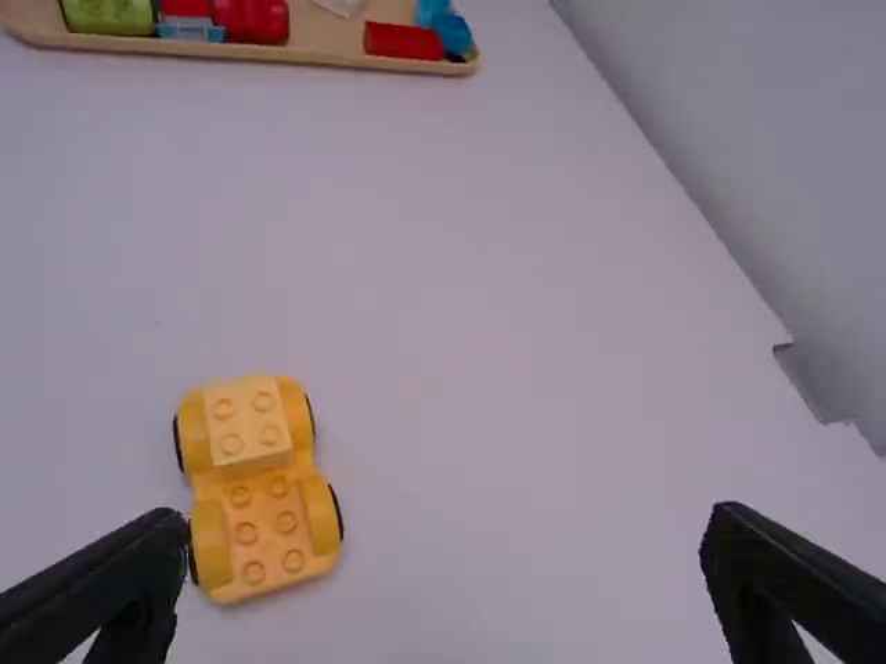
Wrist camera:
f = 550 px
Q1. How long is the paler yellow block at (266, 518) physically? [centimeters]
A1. About 8.9 centimeters

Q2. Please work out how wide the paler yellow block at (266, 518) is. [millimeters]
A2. About 52 millimeters

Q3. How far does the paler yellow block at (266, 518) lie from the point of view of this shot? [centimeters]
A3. About 22.9 centimeters

